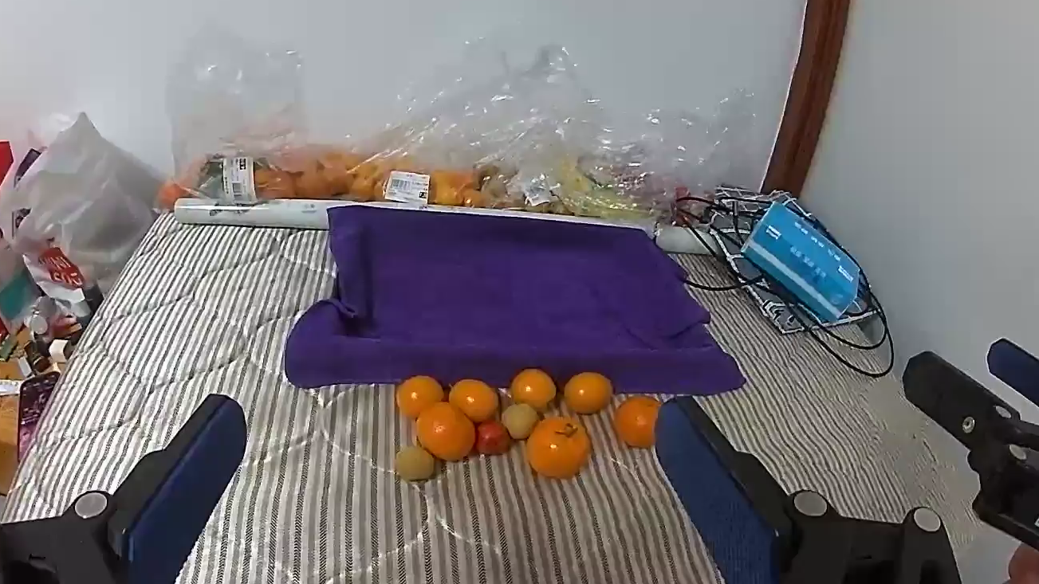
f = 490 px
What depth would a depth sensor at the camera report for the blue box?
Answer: About 48.1 centimetres.
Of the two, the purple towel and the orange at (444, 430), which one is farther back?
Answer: The more distant is the purple towel.
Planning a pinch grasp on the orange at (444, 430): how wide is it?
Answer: I'd say 4.2 centimetres.
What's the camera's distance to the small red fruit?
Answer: 32.0 centimetres, roughly.
